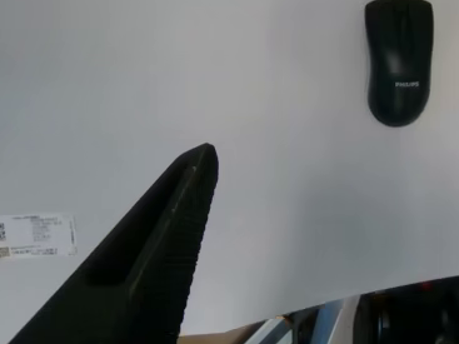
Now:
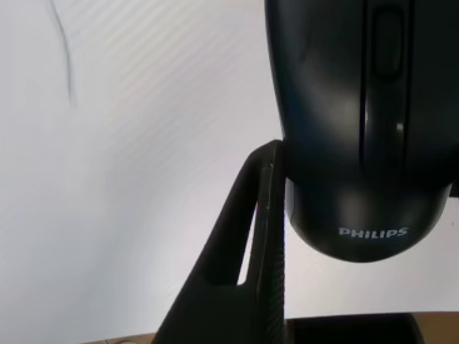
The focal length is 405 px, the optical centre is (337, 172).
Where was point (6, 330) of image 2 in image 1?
[292, 285]
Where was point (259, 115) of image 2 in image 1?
out of view
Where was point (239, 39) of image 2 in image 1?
out of view
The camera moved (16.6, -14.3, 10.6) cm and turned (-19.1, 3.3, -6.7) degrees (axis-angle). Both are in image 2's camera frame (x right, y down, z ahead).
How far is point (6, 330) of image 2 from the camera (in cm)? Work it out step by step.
Match in image 1: (292, 285)
Lens distortion: small
Without the rotation = (292, 285) rotated by (19.1, -3.3, 6.7) degrees = (265, 141)
Disparity in x = 265 - 6 = 259 px
Pixels from centre = 265 - 337 = -72 px
Depth = (focal length * move right - pixels from centre * move ahead) / disparity = (405 * 16.6 - (-72) * 10.6) / 259 = (6723 - (-763.2)) / 259 = 7486.2 / 259 = 28.9 cm
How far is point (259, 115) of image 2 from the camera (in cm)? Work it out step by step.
Match in image 1: out of view, so can't triangulate
Estimated depth ~ 24.0 cm
